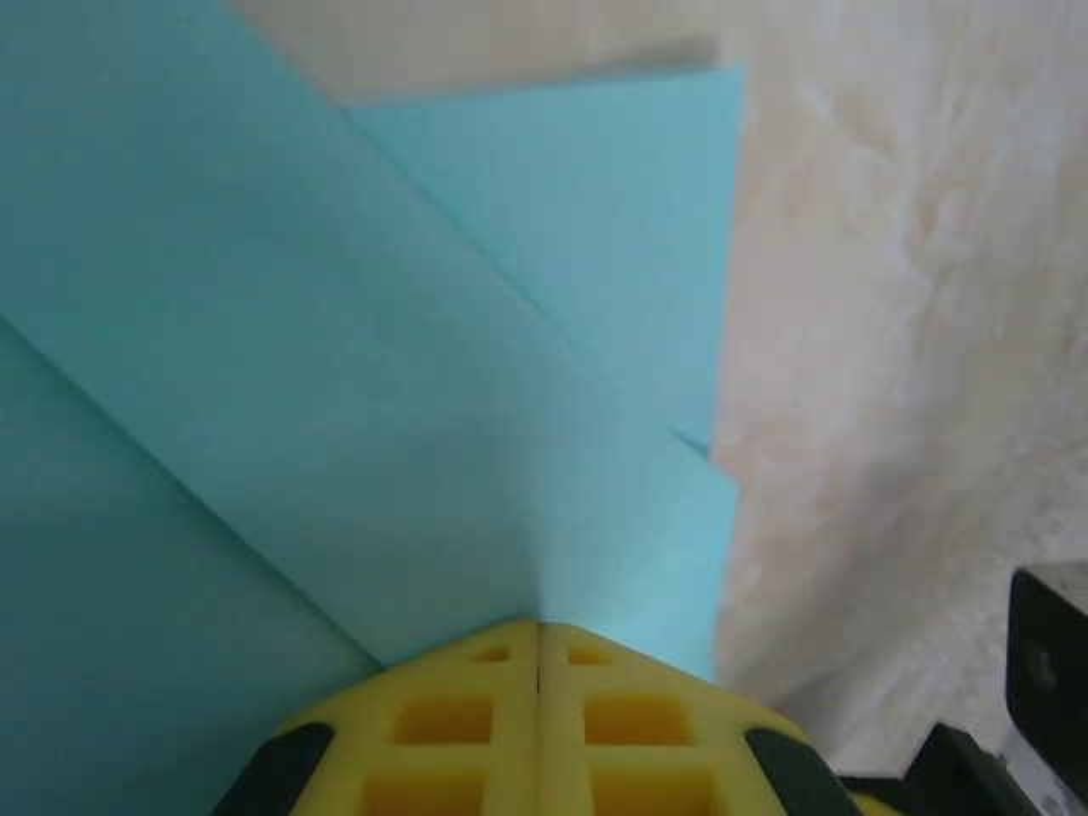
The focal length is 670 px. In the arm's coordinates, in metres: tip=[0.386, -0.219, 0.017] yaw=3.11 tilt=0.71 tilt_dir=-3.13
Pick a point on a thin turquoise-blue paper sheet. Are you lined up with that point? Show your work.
Thin turquoise-blue paper sheet: pixel (262, 296)
Where the gripper would land if lowered straight down: (528, 649)
Gap right in the image ≈ -0.029 m
Gap up in the image ≈ 0.056 m
Image right, in the arm's axes = (cos(yaw), sin(yaw)) = (cos(3.11), sin(3.11)) = (-1.000, 0.032)
Image up, in the arm's axes = (-sin(yaw), cos(yaw)) = (-0.032, -1.000)
Move = gap right × image right + gap up × image up = -0.029 × (-1.000, 0.032) + 0.056 × (-0.032, -1.000) = (0.027, -0.057) m
Goal = tip + move = (0.386, -0.219) + (0.027, -0.057) = (0.413, -0.276) m
Distance to move = √(0.027² + (-0.057)²) = 0.063 m
Lined up (within 0.02 m)? 0.063 ≥ 0.02, so no
